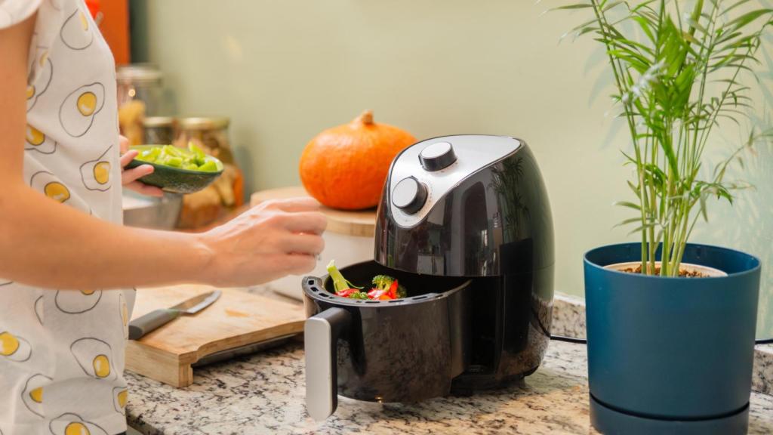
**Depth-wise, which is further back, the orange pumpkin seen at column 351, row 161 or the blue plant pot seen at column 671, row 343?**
The orange pumpkin is further away.

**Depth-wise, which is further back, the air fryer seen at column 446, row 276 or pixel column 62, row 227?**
The air fryer seen at column 446, row 276 is further away.

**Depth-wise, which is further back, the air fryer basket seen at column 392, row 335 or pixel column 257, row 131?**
Pixel column 257, row 131 is further away.

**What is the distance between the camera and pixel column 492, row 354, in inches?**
About 56.1 inches.

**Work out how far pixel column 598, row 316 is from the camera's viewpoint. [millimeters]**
Pixel column 598, row 316 sits about 1316 millimeters away.

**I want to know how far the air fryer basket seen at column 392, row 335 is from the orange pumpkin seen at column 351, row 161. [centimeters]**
Close to 46.5 centimeters.

